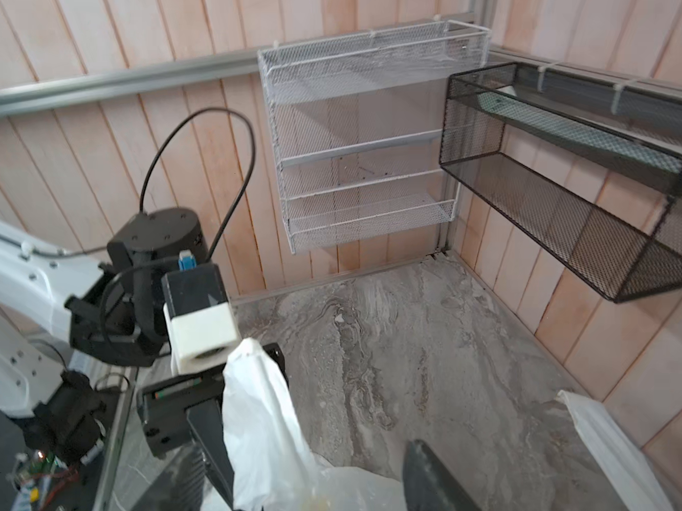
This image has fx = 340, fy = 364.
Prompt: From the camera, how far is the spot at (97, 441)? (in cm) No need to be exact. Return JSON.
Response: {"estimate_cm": 49}

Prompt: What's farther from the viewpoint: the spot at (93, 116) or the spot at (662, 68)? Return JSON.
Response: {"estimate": "spot at (93, 116)"}

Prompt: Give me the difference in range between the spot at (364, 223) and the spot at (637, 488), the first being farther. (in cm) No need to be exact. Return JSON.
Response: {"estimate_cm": 39}

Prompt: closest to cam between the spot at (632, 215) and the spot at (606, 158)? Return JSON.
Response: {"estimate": "spot at (606, 158)"}

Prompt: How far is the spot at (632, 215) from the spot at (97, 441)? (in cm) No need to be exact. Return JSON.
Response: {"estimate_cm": 81}

